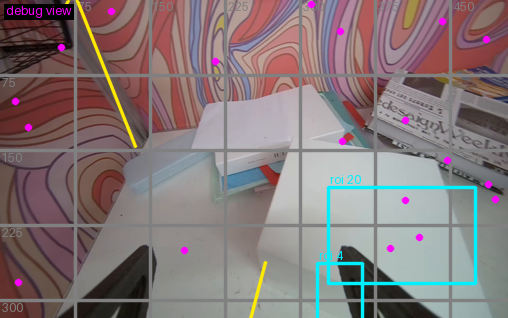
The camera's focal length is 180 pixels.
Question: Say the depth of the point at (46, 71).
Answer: 32.1 cm

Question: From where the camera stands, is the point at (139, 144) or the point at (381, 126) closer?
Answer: the point at (381, 126)

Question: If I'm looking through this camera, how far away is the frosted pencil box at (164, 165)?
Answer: 40.5 cm

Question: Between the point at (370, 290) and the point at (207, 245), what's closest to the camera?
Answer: the point at (370, 290)

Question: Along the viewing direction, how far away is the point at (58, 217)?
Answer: 31.2 cm

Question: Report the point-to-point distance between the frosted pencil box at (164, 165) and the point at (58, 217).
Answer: 18.7 cm

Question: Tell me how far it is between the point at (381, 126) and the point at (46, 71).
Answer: 65.6 cm

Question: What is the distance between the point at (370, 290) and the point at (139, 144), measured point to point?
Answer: 62.1 cm

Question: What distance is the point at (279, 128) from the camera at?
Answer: 37.4 cm

